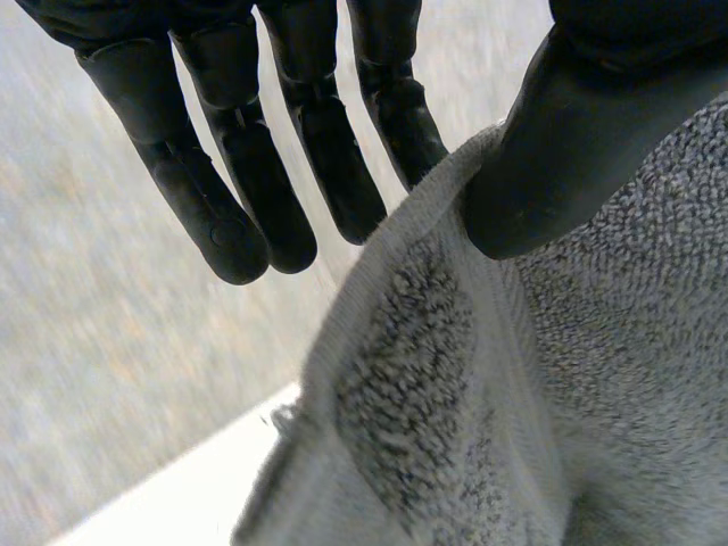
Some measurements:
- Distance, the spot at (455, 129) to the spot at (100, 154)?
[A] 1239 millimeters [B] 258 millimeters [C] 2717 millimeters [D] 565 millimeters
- [D] 565 millimeters
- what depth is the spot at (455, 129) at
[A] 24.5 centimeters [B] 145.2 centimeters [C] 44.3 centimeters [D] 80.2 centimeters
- [D] 80.2 centimeters
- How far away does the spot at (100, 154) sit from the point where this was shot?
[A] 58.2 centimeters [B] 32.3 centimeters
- [A] 58.2 centimeters
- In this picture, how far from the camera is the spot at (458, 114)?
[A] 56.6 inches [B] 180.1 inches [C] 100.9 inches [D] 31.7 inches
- [D] 31.7 inches
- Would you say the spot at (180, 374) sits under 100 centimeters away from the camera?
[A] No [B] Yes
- [B] Yes
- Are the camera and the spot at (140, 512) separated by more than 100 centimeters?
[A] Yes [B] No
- [B] No
